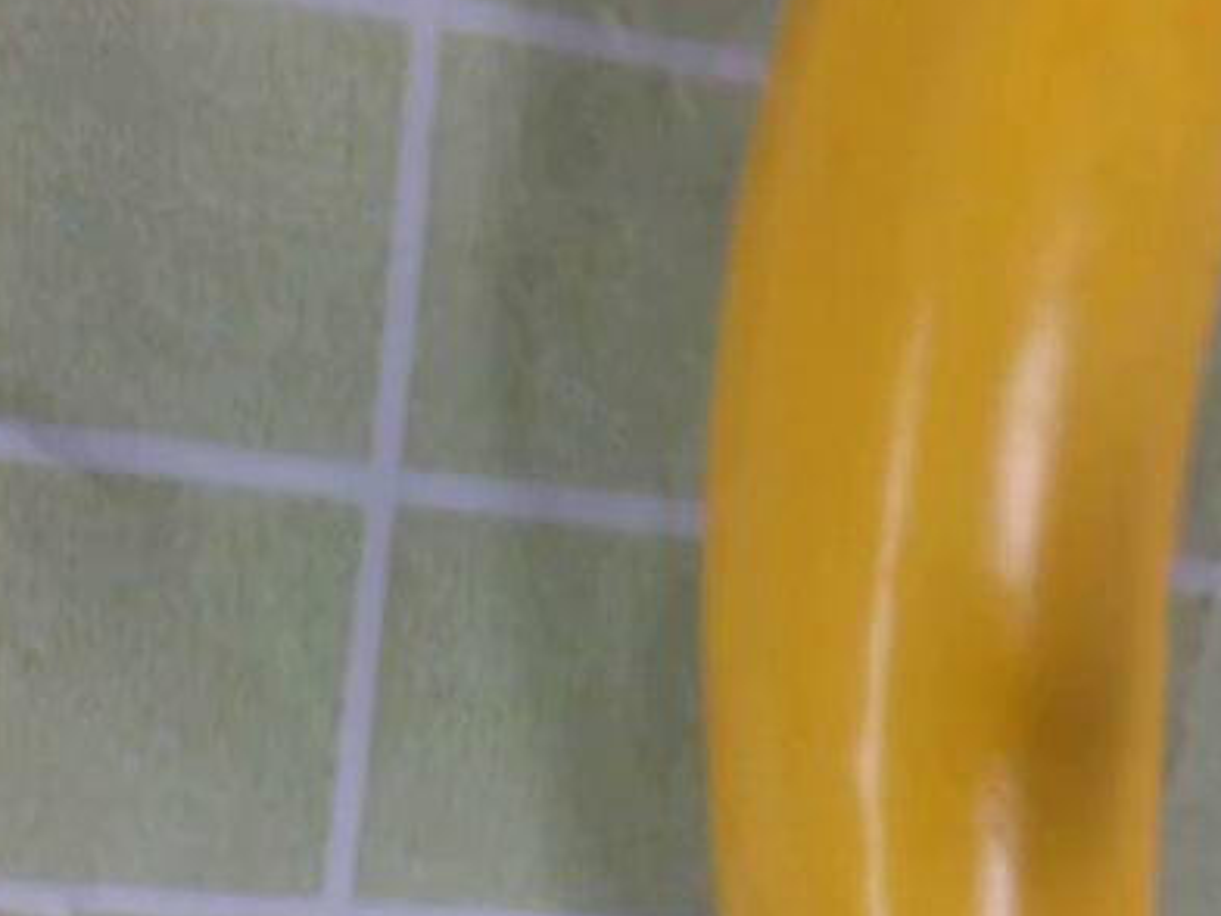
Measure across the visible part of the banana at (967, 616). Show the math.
True span ≈ 3.8 cm
Endpoints: (707, 575), (1162, 648)
Apparent span = √((1162 − 707)² + (648 − 575)²) = 461 px
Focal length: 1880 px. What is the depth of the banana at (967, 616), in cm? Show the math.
Distance from the camera = focal length × true span / apparent span = 1880 × 3.8 / 461 = 15.5 cm
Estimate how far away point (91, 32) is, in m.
0.17
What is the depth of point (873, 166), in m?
0.14
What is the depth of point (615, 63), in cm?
17.3
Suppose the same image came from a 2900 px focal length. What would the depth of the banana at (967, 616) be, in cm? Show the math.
Distance from the camera = focal length × true span / apparent span = 2900 × 3.8 / 461 = 23.9 cm
